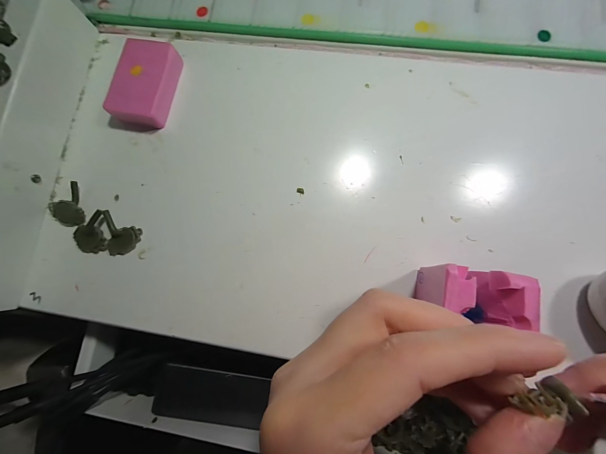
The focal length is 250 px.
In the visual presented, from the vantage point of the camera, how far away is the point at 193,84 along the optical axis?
222 mm

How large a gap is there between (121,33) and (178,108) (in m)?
0.103

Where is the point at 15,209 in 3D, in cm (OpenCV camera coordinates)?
(-22.1, -1.4, 19.5)

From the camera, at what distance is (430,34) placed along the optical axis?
0.209 m

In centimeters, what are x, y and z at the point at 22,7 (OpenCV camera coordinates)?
(-21.8, -17.0, 19.7)

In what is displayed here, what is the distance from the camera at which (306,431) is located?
0.066m

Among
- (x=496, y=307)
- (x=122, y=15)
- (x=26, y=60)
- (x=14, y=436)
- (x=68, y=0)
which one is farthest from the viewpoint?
(x=14, y=436)

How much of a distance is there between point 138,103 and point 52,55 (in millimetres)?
81

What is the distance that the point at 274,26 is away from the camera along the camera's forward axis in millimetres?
223

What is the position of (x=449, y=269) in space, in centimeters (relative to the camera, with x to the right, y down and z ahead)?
(7.0, 2.0, 12.0)

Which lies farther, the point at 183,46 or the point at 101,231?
the point at 183,46

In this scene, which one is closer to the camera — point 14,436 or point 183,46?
point 183,46

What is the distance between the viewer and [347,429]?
0.213 feet

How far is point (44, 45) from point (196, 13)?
122 millimetres

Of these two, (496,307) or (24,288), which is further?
(24,288)

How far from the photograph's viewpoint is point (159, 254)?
21.0 centimetres

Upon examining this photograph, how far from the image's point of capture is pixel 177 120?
0.730 feet

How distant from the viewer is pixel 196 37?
9.35 inches

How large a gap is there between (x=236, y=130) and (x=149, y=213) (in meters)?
0.106

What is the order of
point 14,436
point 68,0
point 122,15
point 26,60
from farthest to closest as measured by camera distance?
point 14,436, point 122,15, point 68,0, point 26,60

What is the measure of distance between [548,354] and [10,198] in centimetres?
31.4

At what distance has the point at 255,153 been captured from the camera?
0.249 meters
